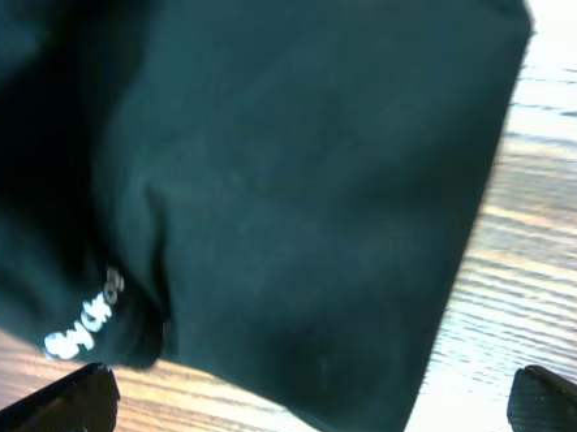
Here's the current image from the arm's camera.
### Would the gripper have to move left or right to meet the black garment @ x=231, y=148? Answer in a sentence.
Relative to the end effector, the black garment @ x=231, y=148 falls on the left.

### What's the depth to the black garment @ x=231, y=148? No need to be exact. Answer in a sentence.
The z-distance from the camera to the black garment @ x=231, y=148 is 17 centimetres.

### how much up/down does the arm need to go, in the end effector's frame, to face the black garment @ x=231, y=148 straight on
No need to be exact. Answer in a sentence.
Looking through the wrist camera, the vertical separation between the gripper's forward line and the black garment @ x=231, y=148 is 3 centimetres up.

